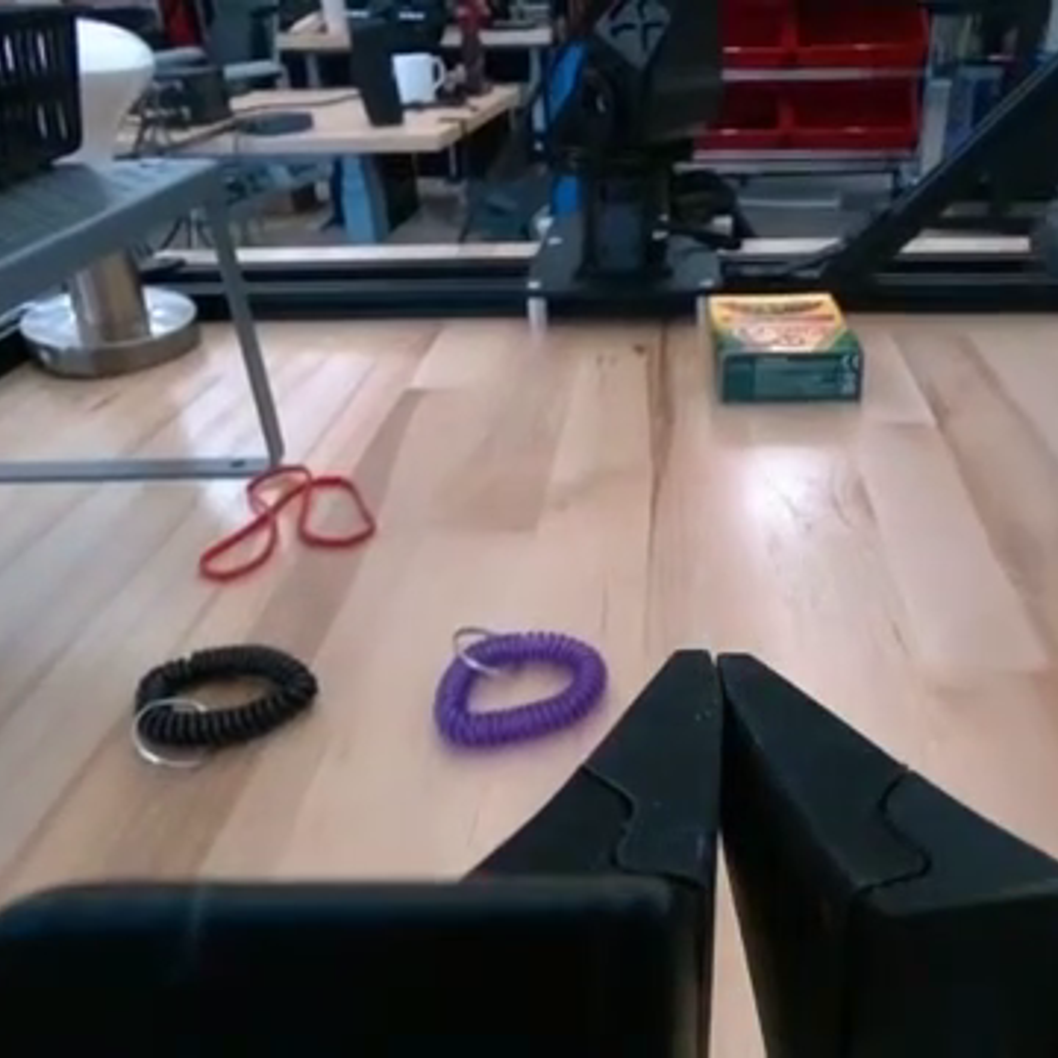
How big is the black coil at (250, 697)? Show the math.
Actual span ~ 5.4 cm
Edge pixels: (136, 697), (312, 697)
Span in the image = 312 - 136 = 176 px
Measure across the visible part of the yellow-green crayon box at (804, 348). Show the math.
Actual span ~ 7.4 cm
Edge pixels: (712, 348), (859, 348)
Span in the image = 859 - 712 = 147 px
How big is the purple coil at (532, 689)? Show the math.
Actual span ~ 5.2 cm
Edge pixels: (439, 689), (603, 689)
Span in the image = 603 - 439 = 164 px
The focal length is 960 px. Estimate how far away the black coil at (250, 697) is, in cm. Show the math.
Depth = focal length * actual span / span in the image = 960 * 5.4 / 176 = 29.5 cm
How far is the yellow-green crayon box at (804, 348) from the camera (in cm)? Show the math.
Depth = focal length * actual span / span in the image = 960 * 7.4 / 147 = 48.3 cm
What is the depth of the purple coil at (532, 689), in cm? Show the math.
Depth = focal length * actual span / span in the image = 960 * 5.2 / 164 = 30.4 cm
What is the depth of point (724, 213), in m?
0.694
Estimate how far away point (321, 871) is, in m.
0.246
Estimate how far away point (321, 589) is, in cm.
35.8
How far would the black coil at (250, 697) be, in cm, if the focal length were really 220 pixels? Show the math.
Depth = focal length * actual span / span in the image = 220 * 5.4 / 176 = 6.8 cm
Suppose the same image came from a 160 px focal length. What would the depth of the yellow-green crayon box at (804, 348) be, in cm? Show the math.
Depth = focal length * actual span / span in the image = 160 * 7.4 / 147 = 8.1 cm
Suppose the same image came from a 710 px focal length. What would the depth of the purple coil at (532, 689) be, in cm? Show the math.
Depth = focal length * actual span / span in the image = 710 * 5.2 / 164 = 22.5 cm
